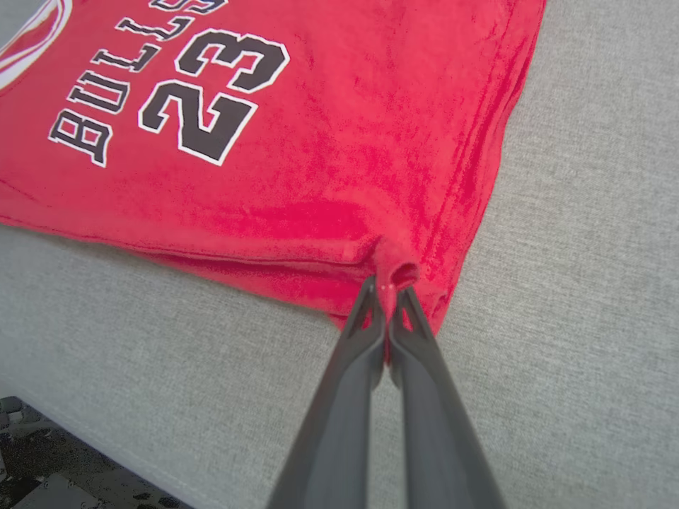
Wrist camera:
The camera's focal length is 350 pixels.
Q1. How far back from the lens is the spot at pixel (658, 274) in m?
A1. Approximately 0.141 m.

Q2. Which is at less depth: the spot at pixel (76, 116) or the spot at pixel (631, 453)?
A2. The spot at pixel (631, 453).

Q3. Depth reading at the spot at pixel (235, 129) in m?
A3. Approximately 0.215 m.

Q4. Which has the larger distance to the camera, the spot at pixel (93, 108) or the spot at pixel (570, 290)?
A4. The spot at pixel (93, 108).

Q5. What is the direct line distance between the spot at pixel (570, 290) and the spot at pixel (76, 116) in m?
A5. Approximately 0.330 m.

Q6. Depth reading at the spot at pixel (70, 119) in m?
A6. Approximately 0.257 m.

